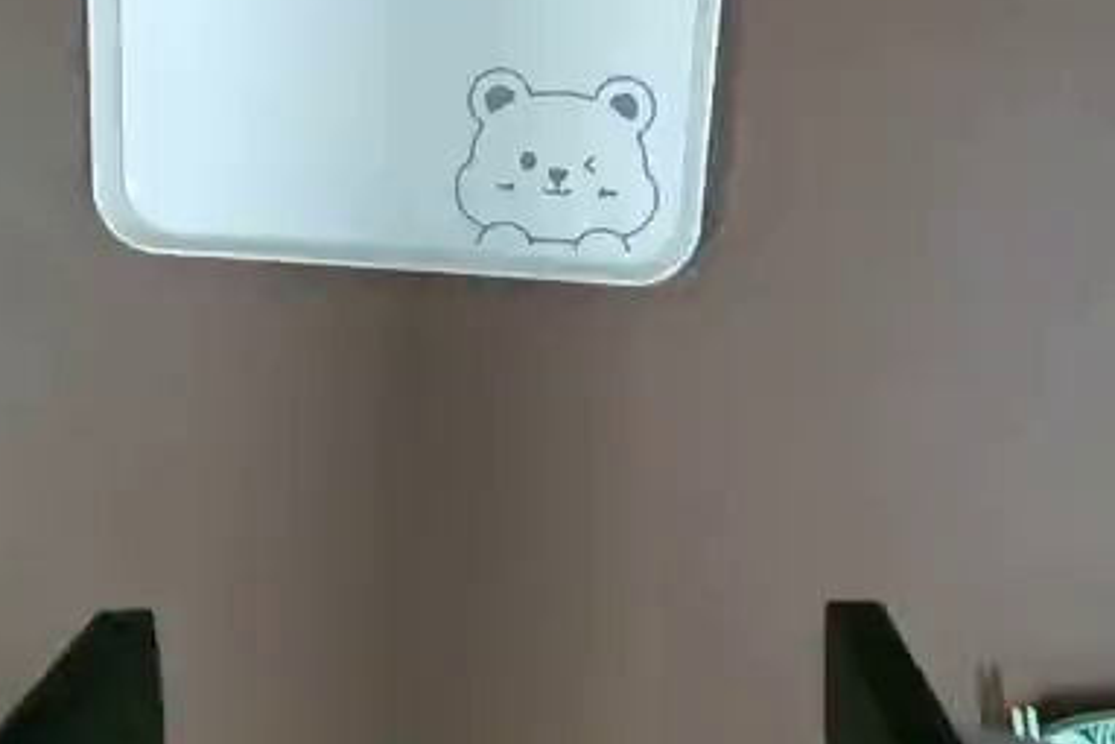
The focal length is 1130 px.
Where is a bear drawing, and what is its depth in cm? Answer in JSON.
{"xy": [556, 173], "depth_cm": 57.3}
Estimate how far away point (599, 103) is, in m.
0.56
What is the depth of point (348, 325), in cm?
59.5
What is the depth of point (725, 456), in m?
0.60
